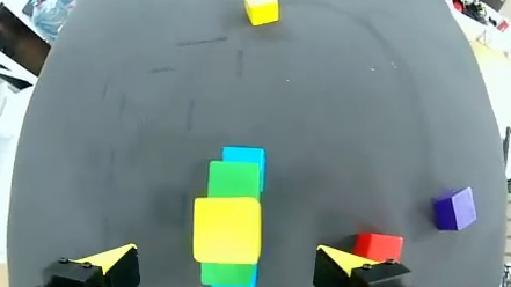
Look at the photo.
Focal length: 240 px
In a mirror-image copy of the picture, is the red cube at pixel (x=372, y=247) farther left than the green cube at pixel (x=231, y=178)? Yes
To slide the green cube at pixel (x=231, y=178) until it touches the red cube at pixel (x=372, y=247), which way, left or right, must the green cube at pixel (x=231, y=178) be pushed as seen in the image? Right
